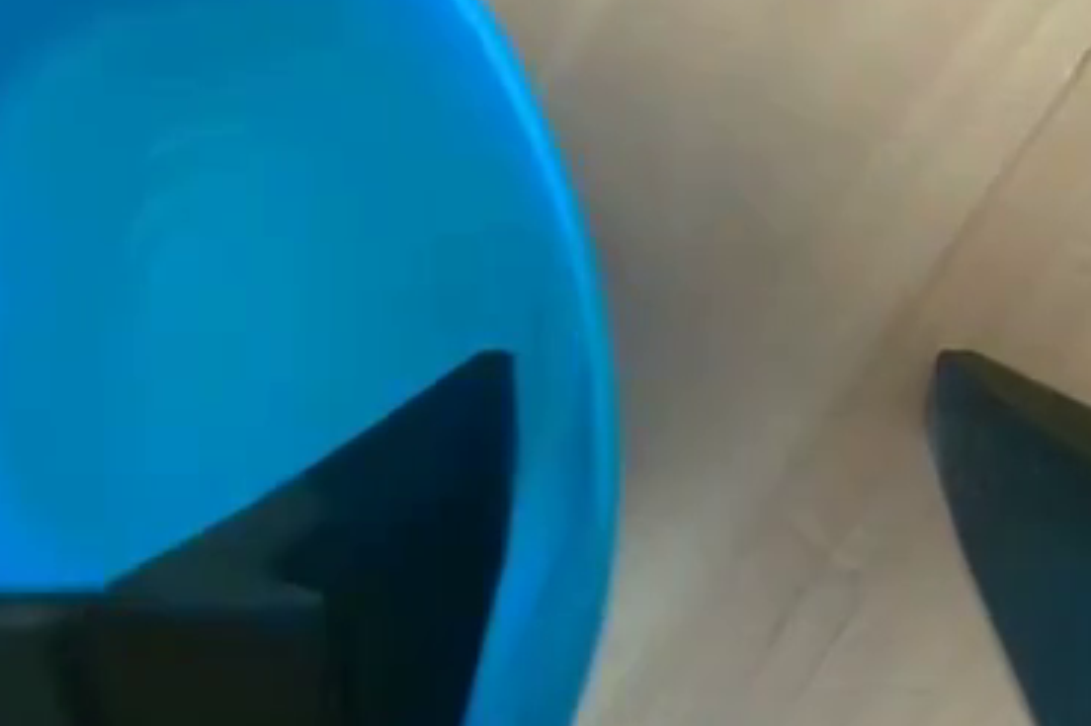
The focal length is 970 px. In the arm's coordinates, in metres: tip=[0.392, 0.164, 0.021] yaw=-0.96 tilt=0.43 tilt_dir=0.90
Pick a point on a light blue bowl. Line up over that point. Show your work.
Light blue bowl: pixel (128, 202)
Going straight down, the gripper lands at: (740, 397)
Error right in the image ≈ -0.093 m
Error up in the image ≈ 0.030 m
Image right, in the arm's axes = (cos(yaw), sin(yaw)) = (cos(-0.96), sin(-0.96)) = (0.574, -0.819)
Image up, in the arm's axes = (-sin(yaw), cos(yaw)) = (0.819, 0.574)
Move = error right * image right + error up * image up = -0.093 * (0.574, -0.819) + 0.030 * (0.819, 0.574) = (-0.029, 0.093) m
Goal = tip + move = (0.392, 0.164) + (-0.029, 0.093) = (0.363, 0.257) m
Length of the move = sqrt((-0.029)^2 + 0.093^2) = 0.097 m
Lined up before the move (within 0.02 m)? 0.097 >= 0.02, so no
